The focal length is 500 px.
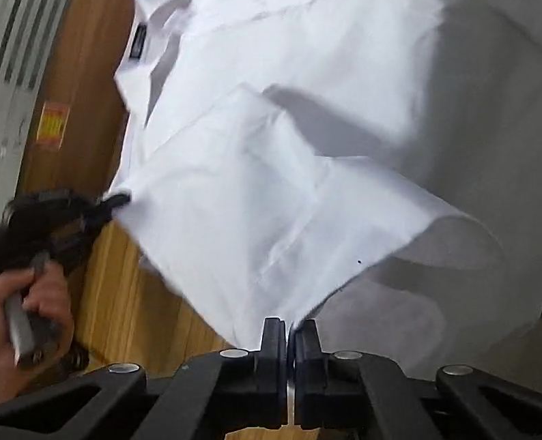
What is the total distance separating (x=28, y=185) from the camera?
2.264 ft

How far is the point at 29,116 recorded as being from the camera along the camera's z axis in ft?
2.285

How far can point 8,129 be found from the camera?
686 millimetres

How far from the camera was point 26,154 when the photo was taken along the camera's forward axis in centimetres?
68.1

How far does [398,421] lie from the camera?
7.1 cm

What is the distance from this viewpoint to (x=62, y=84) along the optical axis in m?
0.683

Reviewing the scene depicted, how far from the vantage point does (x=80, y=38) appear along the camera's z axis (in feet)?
2.232
